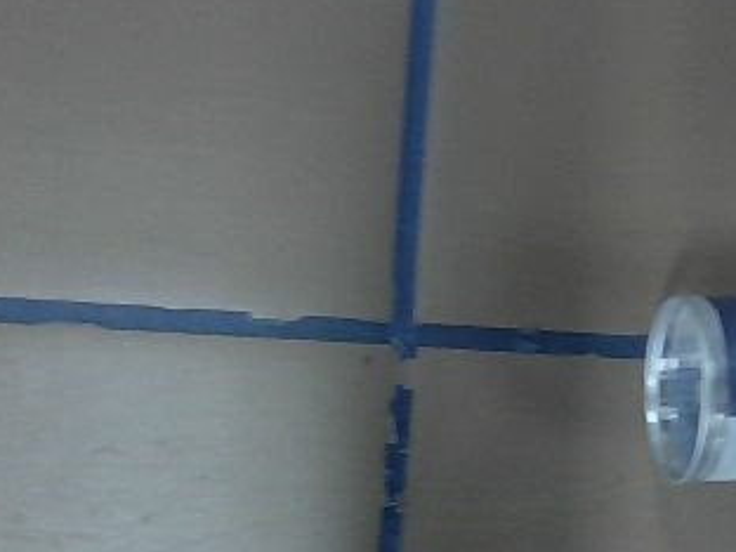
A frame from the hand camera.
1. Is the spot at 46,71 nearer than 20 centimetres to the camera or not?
no
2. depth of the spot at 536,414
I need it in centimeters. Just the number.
45.9
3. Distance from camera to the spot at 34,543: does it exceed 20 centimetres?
yes
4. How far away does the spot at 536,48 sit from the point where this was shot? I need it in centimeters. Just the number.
45.3
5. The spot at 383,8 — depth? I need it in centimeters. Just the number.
45.1
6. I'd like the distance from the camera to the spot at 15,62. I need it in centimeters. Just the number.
44.9
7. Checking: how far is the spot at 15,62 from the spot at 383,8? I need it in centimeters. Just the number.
14.4
